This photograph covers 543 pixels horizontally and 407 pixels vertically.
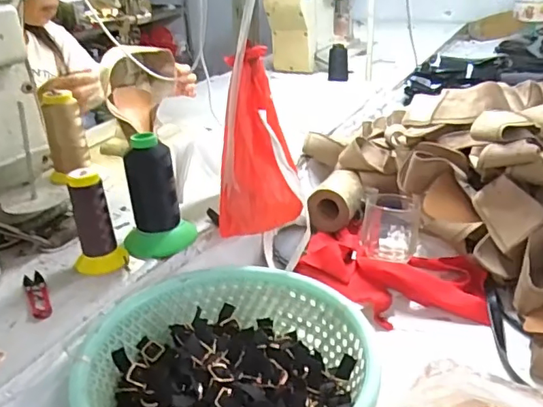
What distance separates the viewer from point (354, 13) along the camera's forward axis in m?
1.922

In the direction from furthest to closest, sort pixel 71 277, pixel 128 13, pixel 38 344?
pixel 128 13 > pixel 71 277 > pixel 38 344

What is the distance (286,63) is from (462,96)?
3.083 feet

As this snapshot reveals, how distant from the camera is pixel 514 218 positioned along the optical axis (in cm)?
67.1

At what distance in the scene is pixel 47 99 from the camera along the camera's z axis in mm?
676

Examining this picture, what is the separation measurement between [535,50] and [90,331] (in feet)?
4.812

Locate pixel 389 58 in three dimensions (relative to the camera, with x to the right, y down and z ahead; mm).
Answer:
(371, -454, 1697)

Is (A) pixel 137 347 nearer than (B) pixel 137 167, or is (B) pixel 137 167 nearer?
(A) pixel 137 347

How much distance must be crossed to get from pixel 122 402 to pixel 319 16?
1299mm

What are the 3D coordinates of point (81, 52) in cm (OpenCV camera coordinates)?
(-46.2, -36.6, 131.3)

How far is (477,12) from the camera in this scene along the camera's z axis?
216.1 cm

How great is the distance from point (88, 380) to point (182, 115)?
800 millimetres

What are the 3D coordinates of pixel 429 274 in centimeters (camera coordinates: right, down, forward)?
(21.1, 9.5, 72.3)

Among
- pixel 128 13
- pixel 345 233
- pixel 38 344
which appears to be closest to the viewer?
pixel 38 344

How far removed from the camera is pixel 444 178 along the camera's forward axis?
2.438 ft

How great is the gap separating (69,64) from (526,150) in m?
1.052

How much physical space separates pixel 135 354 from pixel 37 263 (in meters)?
0.196

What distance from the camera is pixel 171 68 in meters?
1.037

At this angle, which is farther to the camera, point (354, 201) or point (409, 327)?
point (354, 201)

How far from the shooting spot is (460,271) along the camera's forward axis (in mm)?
720

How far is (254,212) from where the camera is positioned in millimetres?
662

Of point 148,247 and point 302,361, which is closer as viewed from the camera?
point 302,361

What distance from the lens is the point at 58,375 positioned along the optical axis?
0.505 m
